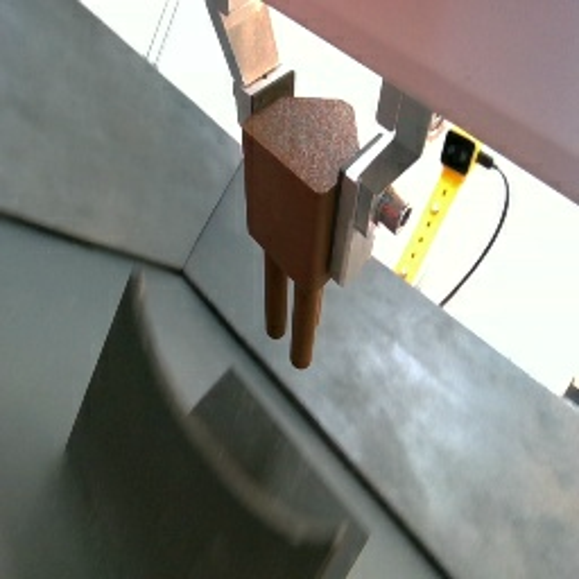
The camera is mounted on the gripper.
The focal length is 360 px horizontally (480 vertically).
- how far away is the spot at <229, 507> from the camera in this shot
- Approximately 11.9 centimeters
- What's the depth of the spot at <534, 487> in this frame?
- Approximately 31.1 centimeters
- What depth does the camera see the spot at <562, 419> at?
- Approximately 34.7 centimeters
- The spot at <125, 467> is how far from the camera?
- Approximately 14.7 centimeters
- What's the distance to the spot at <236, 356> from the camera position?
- Approximately 38.1 centimeters
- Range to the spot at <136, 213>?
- Approximately 41.1 centimeters
